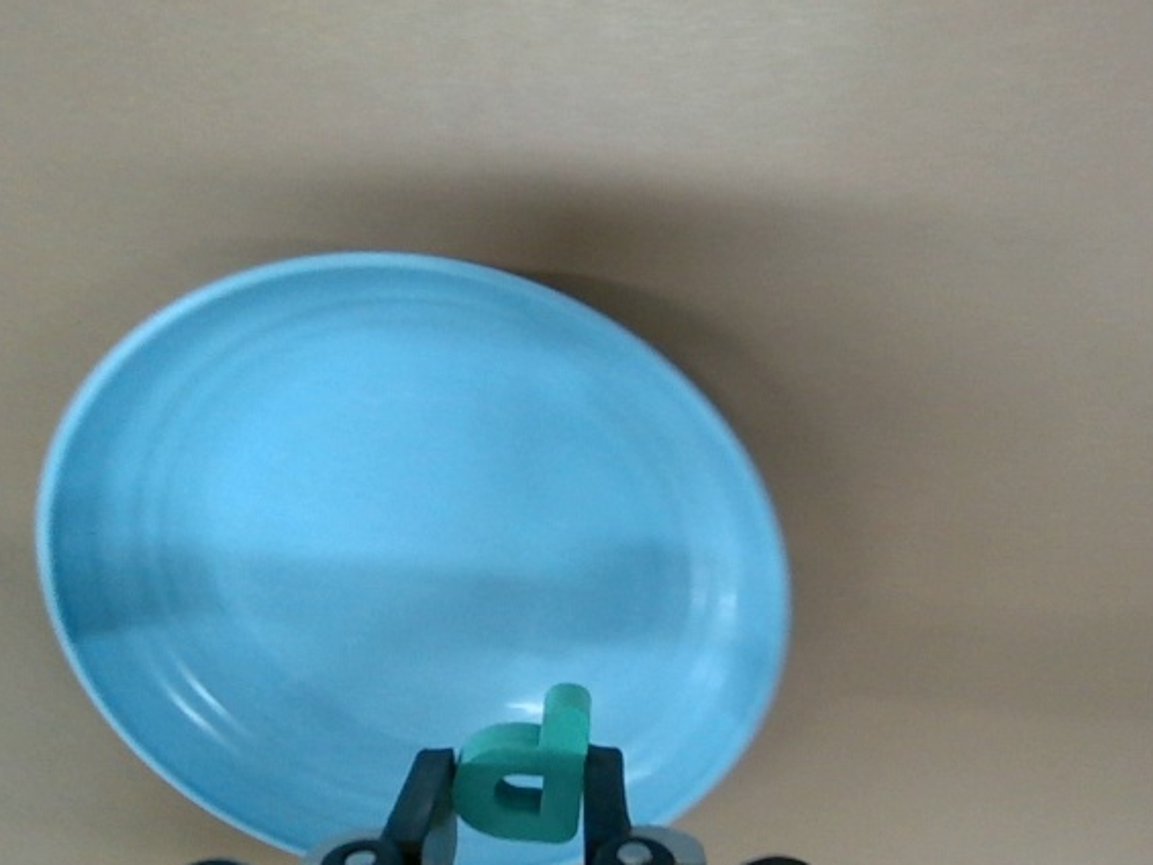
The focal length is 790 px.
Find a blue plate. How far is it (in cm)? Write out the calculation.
Location: (315, 549)
Edge pixels: (41, 577), (771, 516)
Apparent size = sqrt((771 - 41)^2 + (577 - 516)^2) = 733 px
Actual size ≈ 18.8 cm
Distance from the camera = focal length * actual size / apparent size = 790 * 18.8 / 733 = 20.3 cm
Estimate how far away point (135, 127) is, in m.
0.182
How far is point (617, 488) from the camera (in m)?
0.211
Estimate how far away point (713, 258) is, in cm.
19.1
